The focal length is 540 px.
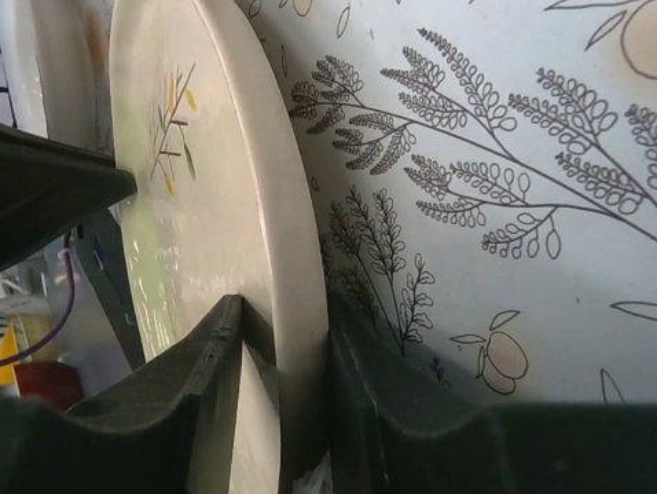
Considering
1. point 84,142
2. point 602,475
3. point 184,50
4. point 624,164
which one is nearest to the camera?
point 602,475

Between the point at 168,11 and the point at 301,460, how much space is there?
0.485 ft

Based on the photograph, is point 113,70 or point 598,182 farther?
point 113,70

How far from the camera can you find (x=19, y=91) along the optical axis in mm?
409

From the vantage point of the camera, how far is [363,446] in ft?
0.22

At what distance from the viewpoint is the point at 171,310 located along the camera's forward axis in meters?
0.26

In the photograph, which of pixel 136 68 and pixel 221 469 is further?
pixel 136 68

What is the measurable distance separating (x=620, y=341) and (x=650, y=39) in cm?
4.5

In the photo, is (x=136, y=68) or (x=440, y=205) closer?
(x=440, y=205)

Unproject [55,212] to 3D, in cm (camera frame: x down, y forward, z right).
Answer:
(-1.7, 25.7, -13.5)

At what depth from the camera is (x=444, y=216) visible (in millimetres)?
113

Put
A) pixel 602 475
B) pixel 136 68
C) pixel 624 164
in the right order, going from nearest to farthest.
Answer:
1. pixel 602 475
2. pixel 624 164
3. pixel 136 68

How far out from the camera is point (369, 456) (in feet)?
0.21

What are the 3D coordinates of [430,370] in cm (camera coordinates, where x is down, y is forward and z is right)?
(2.8, 12.6, 2.3)

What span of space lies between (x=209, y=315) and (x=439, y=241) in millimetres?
53

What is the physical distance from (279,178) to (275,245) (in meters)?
0.01

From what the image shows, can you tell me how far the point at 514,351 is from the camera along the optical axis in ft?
0.35

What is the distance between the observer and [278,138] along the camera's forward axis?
11.8cm

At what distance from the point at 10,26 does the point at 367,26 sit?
0.38 metres

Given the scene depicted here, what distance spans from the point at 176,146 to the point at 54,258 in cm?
60.4

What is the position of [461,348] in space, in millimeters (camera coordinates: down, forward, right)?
(21, 117, 28)

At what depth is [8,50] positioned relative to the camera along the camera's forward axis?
0.40 m

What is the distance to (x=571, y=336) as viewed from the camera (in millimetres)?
95
